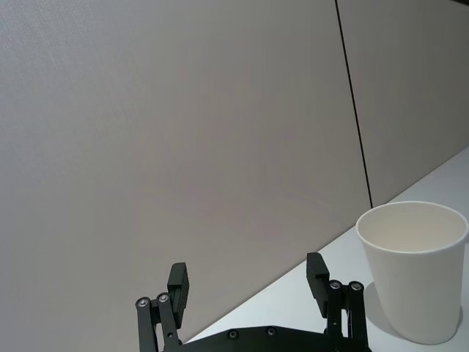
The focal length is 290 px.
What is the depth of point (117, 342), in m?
0.305
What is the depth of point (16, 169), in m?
0.248
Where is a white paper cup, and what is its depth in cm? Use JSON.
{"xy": [414, 272], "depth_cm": 23.7}
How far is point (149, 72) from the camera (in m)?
0.294
